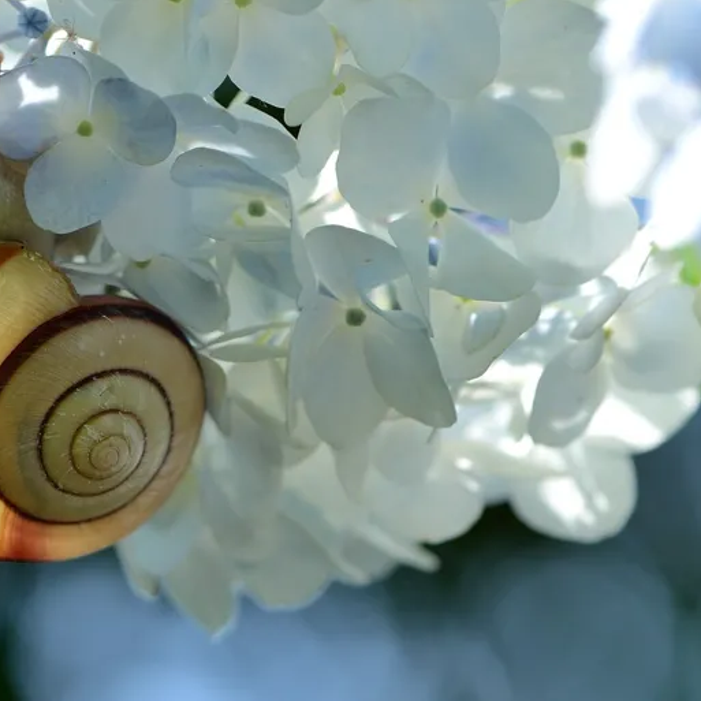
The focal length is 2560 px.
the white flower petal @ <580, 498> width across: 11 millimetres.
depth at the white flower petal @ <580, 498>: 309 millimetres.
